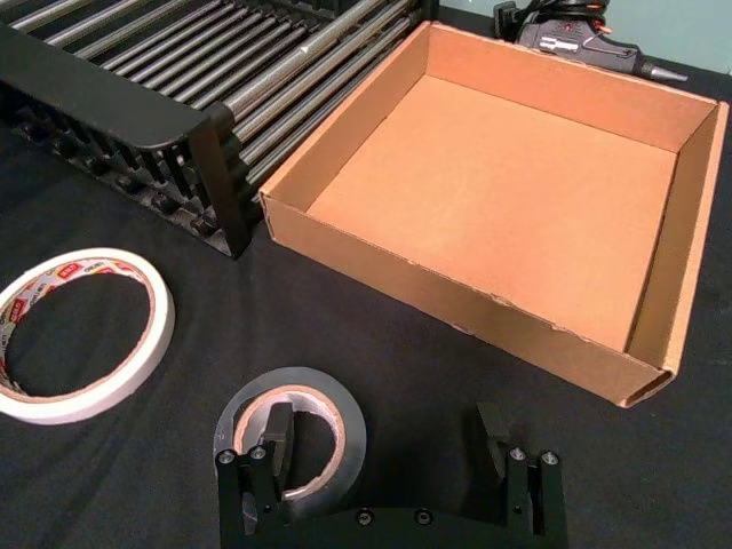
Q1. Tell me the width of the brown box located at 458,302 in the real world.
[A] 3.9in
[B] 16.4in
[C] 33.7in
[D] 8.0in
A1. [D] 8.0in

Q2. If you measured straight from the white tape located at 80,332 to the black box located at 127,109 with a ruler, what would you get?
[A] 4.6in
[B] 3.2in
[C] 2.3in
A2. [A] 4.6in

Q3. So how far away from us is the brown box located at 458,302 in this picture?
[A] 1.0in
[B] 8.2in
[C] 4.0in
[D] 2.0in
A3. [B] 8.2in

